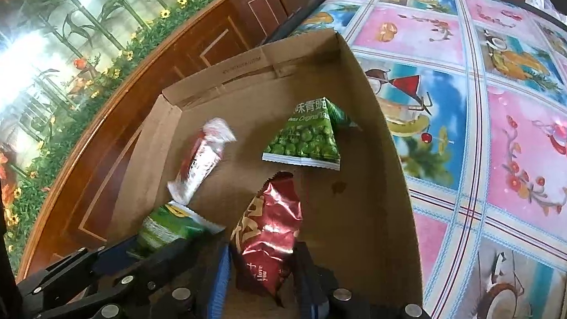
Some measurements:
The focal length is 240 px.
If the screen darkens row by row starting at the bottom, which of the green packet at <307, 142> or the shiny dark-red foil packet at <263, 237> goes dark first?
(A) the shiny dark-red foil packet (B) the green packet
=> A
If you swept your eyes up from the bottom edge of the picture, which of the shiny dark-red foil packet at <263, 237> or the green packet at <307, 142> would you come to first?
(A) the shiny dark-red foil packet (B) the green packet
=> A
